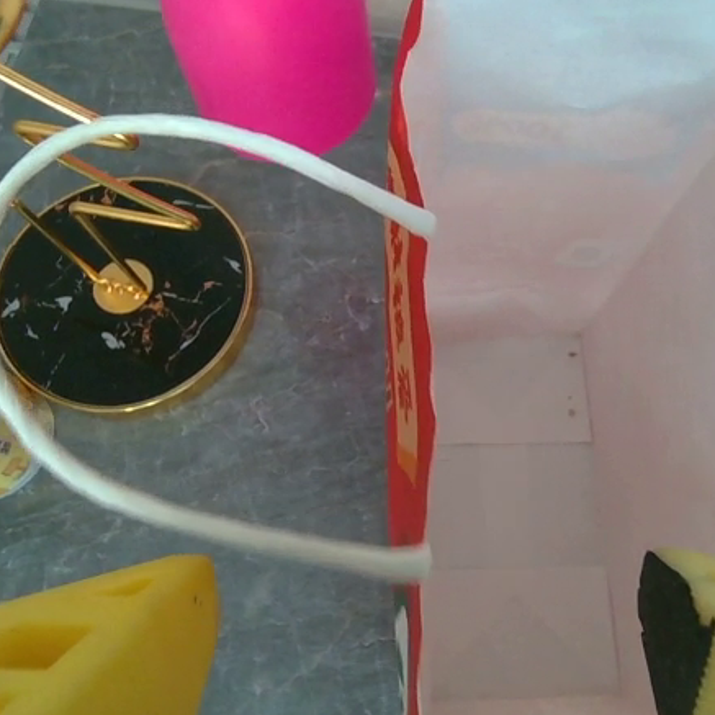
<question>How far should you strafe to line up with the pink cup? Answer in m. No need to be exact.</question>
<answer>left 0.06</answer>
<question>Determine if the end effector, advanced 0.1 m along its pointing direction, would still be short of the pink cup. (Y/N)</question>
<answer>Y</answer>
